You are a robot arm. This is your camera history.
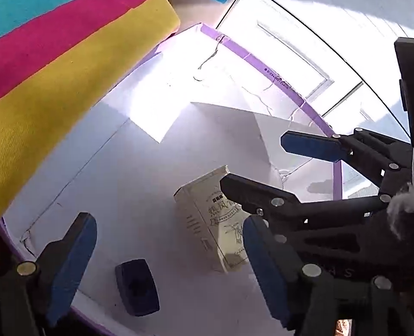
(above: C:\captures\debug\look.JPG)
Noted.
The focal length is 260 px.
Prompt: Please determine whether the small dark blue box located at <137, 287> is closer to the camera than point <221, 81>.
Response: yes

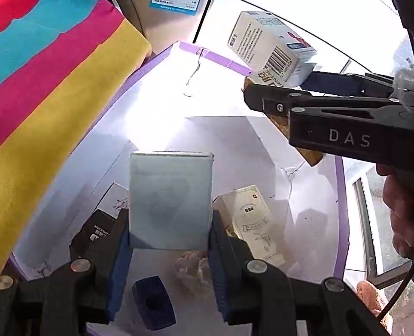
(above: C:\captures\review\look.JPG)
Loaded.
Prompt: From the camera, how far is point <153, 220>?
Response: approximately 10.6 centimeters

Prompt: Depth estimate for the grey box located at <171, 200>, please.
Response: approximately 10.6 centimeters

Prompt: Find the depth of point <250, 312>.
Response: approximately 7.1 centimeters

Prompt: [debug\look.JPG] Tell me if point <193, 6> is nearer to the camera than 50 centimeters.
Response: yes

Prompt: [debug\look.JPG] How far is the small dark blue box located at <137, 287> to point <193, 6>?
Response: approximately 32.6 centimeters

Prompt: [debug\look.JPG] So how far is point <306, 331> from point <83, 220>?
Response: approximately 8.7 centimeters

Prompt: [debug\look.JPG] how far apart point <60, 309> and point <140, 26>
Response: approximately 19.9 centimeters

